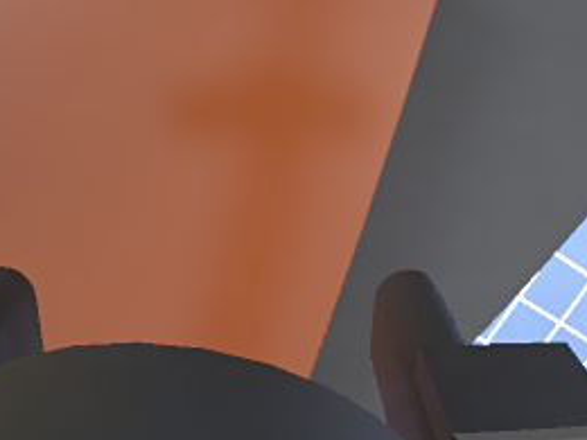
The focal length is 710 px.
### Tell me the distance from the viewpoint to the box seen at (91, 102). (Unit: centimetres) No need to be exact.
23

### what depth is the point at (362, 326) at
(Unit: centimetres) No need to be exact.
30

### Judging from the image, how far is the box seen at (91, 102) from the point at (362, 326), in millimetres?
148

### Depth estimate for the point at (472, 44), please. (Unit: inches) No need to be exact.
10

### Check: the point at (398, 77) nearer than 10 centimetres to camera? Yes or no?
no

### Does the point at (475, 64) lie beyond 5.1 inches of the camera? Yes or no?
yes

